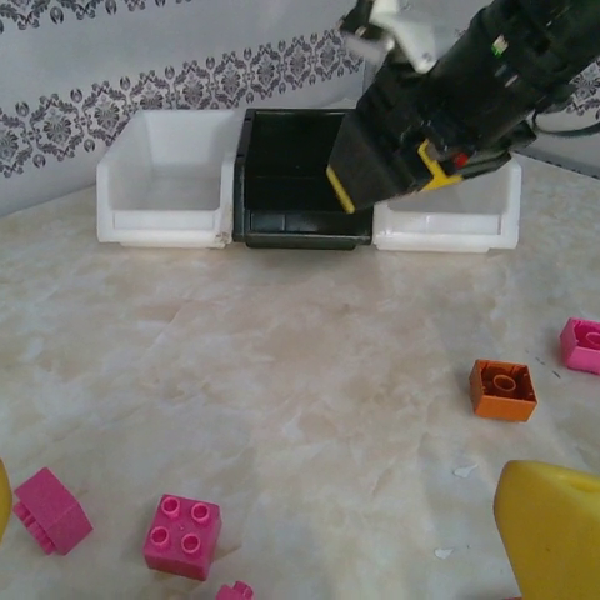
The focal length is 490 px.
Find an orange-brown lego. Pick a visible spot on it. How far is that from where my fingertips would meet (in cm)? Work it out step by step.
Where the fingertips would meet: at (250, 483), depth ≈ 9.4 cm
Orange-brown lego: at (503, 394), depth ≈ 30.4 cm
Ahead = object depth - fingertip depth = 30.4 - 9.4 = 21.0 cm
Right of the fingertips ≈ 15.9 cm
Down from the fingertips ≈ 2.2 cm
Total distance = sqrt(ahead^2 + right^2 + down^2) = sqrt(21.0^2 + 15.9^2 + 2.2^2) = 26.4 cm
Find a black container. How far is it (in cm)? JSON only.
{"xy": [273, 215], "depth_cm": 42.0}
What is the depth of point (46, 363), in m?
0.36
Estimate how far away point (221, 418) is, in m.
0.32
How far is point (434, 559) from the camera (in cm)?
24.9
